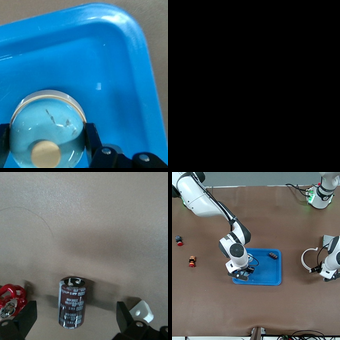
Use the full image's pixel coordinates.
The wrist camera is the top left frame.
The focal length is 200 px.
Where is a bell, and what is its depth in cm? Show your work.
Pixel: (47, 133)
Opposite edges: (9, 134), (84, 134)
Size in pixels = 84 - 9 = 75 px
Physical size ≈ 5.4 cm
Distance from the camera = focal length · physical size / size in pixels = 200 · 5.4 / 75 = 14.4 cm
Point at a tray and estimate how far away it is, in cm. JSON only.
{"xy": [120, 54], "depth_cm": 15.6}
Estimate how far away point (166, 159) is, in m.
0.153
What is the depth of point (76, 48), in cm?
17.4
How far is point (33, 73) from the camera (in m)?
0.177
